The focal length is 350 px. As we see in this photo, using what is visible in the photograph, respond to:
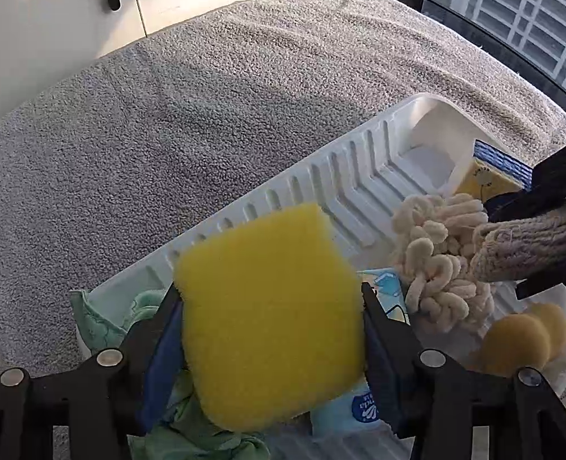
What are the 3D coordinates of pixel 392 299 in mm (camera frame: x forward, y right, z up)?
(156, 52, -33)

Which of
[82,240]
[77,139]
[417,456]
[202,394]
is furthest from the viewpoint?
[77,139]

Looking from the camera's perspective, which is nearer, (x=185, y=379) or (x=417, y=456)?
(x=417, y=456)

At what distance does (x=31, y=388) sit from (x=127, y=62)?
1.058 ft

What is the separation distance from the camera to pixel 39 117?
0.844ft

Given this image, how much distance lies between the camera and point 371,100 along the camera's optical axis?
26.3 cm

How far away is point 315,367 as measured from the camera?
3.73 inches

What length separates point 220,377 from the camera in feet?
0.306

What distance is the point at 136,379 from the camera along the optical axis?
2.84 inches

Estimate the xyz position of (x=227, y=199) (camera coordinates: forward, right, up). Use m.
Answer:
(0.215, -0.035, 0.019)

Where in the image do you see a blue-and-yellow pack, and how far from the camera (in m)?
[495,174], 0.159 m

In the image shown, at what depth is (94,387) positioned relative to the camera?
0.215ft

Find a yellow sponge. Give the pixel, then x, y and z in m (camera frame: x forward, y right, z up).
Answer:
(270, 349), at (0.097, -0.003, -0.035)

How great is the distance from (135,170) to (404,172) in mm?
187

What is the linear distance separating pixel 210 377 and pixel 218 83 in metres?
0.245

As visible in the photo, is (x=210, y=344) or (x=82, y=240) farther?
(x=82, y=240)

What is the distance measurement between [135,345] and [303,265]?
5.6 centimetres

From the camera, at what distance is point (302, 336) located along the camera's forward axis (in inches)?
3.90

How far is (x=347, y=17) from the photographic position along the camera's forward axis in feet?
1.081

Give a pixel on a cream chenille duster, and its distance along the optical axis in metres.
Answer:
(439, 270), 0.157 metres

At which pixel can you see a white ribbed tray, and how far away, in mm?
(304, 181), 191 mm

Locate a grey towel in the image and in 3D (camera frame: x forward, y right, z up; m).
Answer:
[157, 112], at (0.251, -0.099, 0.092)
